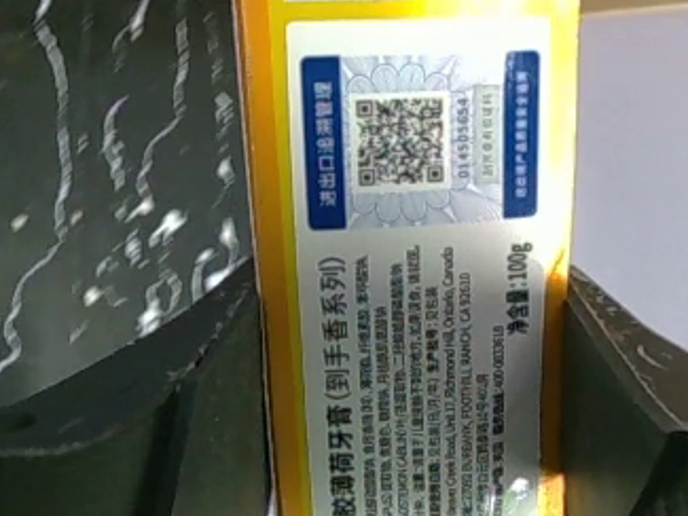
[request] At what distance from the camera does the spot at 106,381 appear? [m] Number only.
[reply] 0.093
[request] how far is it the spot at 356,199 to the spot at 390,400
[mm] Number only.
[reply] 31
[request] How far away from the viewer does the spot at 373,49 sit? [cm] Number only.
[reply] 10.7
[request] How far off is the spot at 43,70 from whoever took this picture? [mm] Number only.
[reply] 346
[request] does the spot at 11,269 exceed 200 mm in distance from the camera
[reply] Yes
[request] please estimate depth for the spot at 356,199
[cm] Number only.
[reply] 11.4
